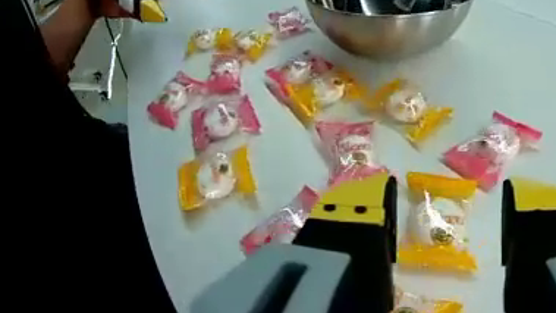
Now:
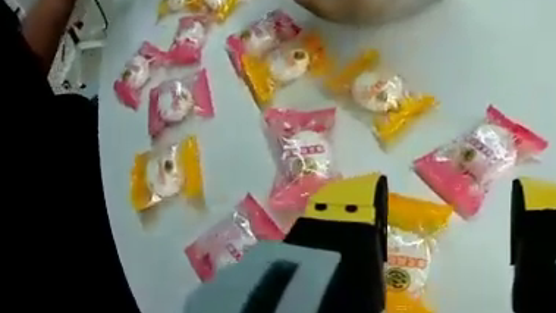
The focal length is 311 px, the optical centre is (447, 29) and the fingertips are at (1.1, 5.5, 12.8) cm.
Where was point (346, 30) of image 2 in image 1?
[371, 64]
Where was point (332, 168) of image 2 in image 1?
[376, 162]
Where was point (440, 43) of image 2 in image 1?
[448, 73]
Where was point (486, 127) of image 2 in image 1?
[494, 126]
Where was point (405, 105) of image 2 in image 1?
[430, 115]
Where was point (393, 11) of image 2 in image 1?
[410, 46]
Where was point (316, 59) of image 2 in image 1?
[350, 86]
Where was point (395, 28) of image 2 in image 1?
[410, 63]
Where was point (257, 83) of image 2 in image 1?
[303, 103]
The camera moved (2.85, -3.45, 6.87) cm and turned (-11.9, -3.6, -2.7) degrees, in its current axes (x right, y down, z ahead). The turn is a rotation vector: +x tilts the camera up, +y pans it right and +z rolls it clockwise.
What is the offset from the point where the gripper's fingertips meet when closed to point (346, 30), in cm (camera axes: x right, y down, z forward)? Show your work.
Same point in image 1: (371, 64)
Lens distortion: small
Without the rotation = (371, 64) rotated by (11.9, 3.6, 2.7) degrees = (391, -4)
Shift in x = 391 - 346 = 45 px
Pixels from centre = 391 - 447 = -56 px
Depth = (focal length * move right - pixels from centre * move ahead) / shift = (311 * 2.85 - (-56) * 6.87) / 45 = (886.35 - (-384.72)) / 45 = 1271.07 / 45 = 28.2 cm
Right of the camera: about -9.5 cm
Down from the camera: about 0.1 cm
From the fingertips = (right, down, depth) - fingertips = (-9.5, 0.1, 28.2) - (1.1, 5.5, 12.8) = (-10.6, -5.4, 15.4) cm
Would closing now pinch that exact spot? no
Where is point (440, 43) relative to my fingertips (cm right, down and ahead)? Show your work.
Same point in image 1: (448, 73)
Lens distortion: small
Without the rotation = (448, 73) rotated by (11.9, 3.6, 2.7) degrees = (467, 9)
Shift in y = 9 - 43 = -34 px
Pixels from centre = 9 - 29 = -20 px
Depth = (focal length * move down - pixels from centre * move ahead) / shift = (311 * (-3.45) - (-20) * 6.87) / (-34) = (-1072.95 - (-137.4)) / (-34) = -935.55 / (-34) = 27.5 cm
Right of the camera = (x - centre x) * depth / focal length = (440 - 447) * 27.5 / 311 = -0.6 cm
Down from the camera = (y - centre y) * depth / focal length = (43 - 29) * 27.5 / 311 = 1.2 cm
From the fingertips = (right, down, depth) - fingertips = (-0.6, 1.2, 27.5) - (1.1, 5.5, 12.8) = (-1.7, -4.3, 14.7) cm
Would closing now pinch that exact spot? no
